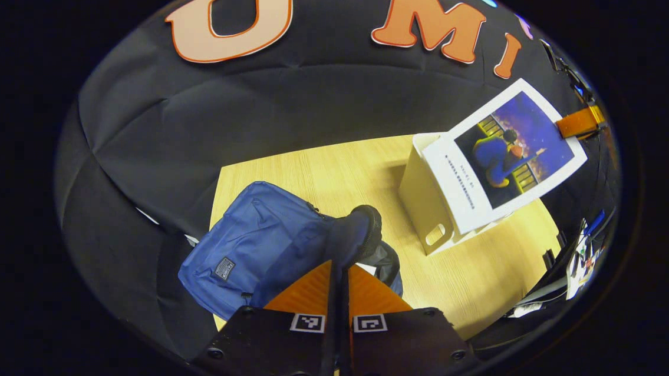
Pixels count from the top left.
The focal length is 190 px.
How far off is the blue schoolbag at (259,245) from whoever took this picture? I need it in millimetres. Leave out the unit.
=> 317
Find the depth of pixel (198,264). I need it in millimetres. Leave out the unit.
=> 263
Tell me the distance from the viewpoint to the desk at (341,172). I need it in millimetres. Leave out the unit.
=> 548
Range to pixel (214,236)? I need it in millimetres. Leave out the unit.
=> 310
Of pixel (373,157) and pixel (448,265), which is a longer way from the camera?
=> pixel (373,157)
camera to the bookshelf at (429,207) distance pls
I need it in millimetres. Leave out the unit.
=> 350
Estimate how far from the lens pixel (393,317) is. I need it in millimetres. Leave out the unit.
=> 62
